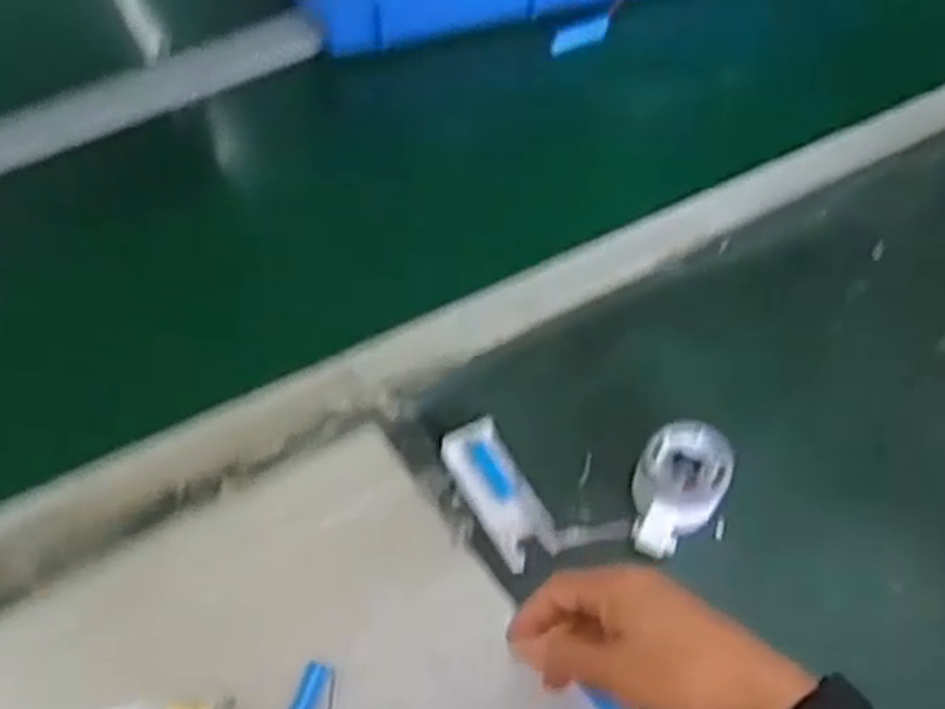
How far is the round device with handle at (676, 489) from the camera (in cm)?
68.8
